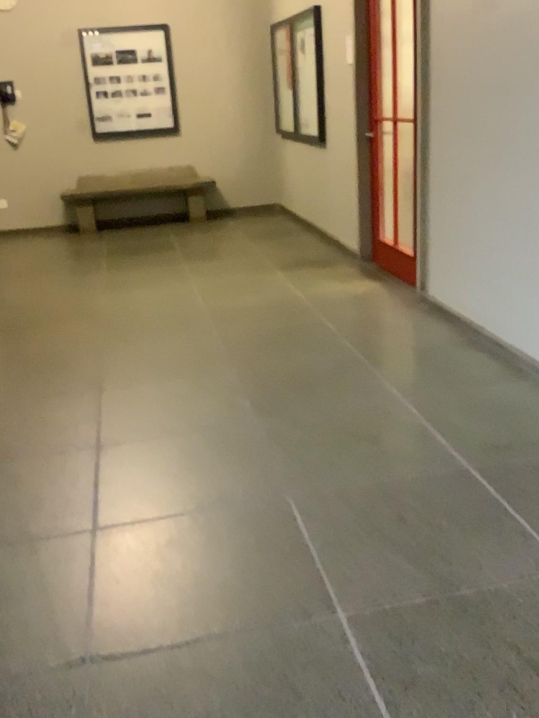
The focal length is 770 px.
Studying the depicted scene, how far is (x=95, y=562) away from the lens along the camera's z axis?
2.45 metres

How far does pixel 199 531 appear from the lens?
2.59 meters

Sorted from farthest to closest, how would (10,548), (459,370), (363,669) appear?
(459,370)
(10,548)
(363,669)

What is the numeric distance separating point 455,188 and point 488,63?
757 mm

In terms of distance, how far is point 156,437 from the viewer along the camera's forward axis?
10.8 feet

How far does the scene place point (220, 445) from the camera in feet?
10.4

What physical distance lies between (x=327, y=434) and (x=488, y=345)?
1.31 m

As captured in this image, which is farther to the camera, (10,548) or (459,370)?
(459,370)

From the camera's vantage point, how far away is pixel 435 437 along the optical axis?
312 cm

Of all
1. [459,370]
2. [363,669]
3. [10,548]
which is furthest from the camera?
[459,370]

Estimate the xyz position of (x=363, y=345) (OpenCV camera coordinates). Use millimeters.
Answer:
(521, -75, 4251)

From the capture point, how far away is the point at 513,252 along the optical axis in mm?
3735

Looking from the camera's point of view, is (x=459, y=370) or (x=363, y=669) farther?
(x=459, y=370)

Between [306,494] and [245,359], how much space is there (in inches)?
58.4

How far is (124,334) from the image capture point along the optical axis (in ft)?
15.4

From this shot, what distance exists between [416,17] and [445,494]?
3105 mm

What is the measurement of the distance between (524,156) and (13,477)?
263cm

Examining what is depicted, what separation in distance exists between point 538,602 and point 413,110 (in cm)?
339

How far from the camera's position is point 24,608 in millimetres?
2268

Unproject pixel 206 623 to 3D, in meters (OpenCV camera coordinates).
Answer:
(-0.18, 0.74, 2.15)

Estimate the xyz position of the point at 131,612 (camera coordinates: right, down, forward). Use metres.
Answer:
(-0.40, 0.73, 2.21)

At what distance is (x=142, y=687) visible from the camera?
1.93 metres

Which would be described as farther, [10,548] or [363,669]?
[10,548]
